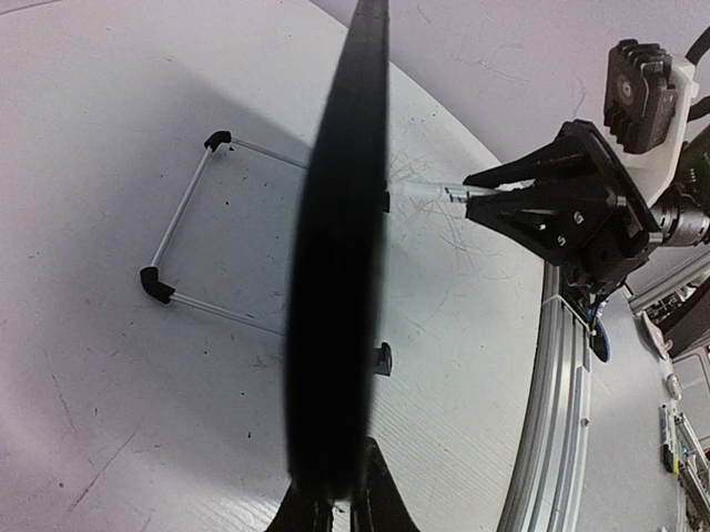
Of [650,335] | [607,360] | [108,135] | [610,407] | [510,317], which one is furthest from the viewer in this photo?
[650,335]

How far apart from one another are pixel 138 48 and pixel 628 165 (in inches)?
17.37

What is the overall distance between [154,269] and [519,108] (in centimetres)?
66.3

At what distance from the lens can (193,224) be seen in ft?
0.82

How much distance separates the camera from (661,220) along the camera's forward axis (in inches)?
7.17

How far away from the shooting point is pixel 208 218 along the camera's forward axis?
0.856 ft

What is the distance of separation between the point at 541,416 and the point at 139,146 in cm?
44.2

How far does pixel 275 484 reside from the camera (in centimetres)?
18.7

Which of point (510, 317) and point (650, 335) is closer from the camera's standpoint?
point (510, 317)

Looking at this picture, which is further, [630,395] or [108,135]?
[630,395]

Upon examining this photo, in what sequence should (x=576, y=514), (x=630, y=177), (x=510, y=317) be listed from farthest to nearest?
1. (x=510, y=317)
2. (x=576, y=514)
3. (x=630, y=177)

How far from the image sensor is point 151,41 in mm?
334

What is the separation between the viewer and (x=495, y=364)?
341 mm

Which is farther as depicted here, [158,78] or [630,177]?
[158,78]

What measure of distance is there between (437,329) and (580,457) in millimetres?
231

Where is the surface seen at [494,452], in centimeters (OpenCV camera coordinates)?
(12.8, 16.7, 28.0)

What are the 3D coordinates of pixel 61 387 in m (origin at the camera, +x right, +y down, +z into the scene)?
(-0.151, 0.068, 0.153)

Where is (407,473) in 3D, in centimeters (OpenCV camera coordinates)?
(4.3, 14.9, 23.1)

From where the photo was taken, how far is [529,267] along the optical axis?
1.603ft

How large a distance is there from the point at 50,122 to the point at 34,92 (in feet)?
0.15

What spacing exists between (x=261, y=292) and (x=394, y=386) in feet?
0.39

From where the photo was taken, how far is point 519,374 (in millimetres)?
353

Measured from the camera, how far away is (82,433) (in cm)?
14.8
